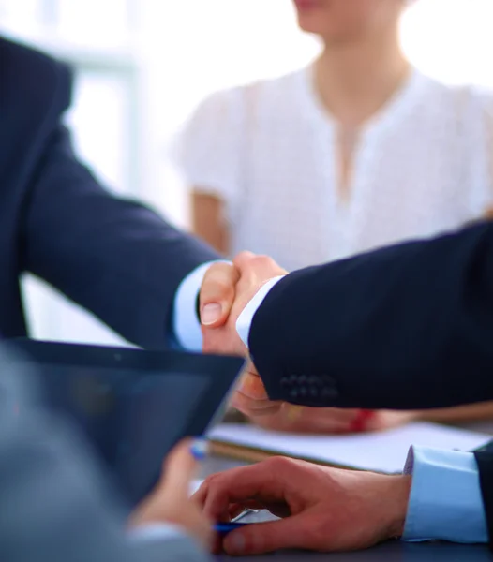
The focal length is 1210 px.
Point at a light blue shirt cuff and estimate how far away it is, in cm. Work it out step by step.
Location: (444, 497)
Endpoints: (432, 449), (455, 541)
Apparent span = sqrt((455 - 432)^2 + (541 - 449)^2) = 95 px
Physical span ≈ 7.2 cm
Distance = focal length * physical span / apparent span = 1210 * 7.2 / 95 = 91.7 cm
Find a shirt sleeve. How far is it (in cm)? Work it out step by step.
Location: (213, 146)
Endpoints: (206, 192), (219, 92)
Apparent span = sqrt((219 - 206)^2 + (192 - 92)^2) = 101 px
Physical span ≈ 18.3 cm
Distance = focal length * physical span / apparent span = 1210 * 18.3 / 101 = 219.2 cm
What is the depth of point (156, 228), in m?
1.439
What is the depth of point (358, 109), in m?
2.090
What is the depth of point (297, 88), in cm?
217.2
